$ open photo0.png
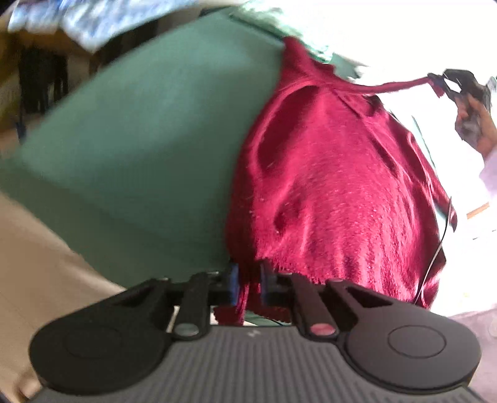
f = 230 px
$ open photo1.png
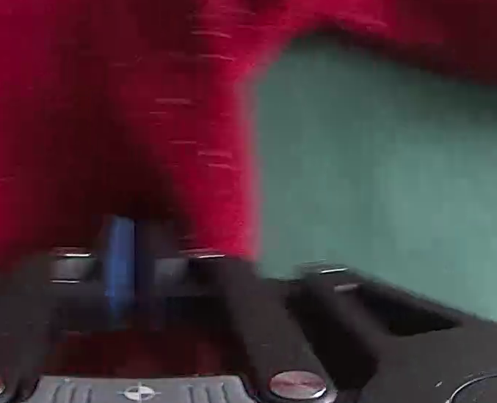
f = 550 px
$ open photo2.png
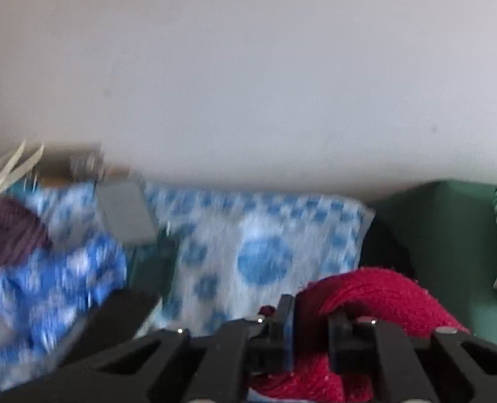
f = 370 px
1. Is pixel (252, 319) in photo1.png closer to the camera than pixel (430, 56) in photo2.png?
Yes.
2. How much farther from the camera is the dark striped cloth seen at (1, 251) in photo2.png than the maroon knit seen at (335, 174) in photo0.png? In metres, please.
0.175
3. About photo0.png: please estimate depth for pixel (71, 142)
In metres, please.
0.152
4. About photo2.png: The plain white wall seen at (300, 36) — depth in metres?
0.421
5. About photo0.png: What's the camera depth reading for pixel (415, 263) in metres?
0.265
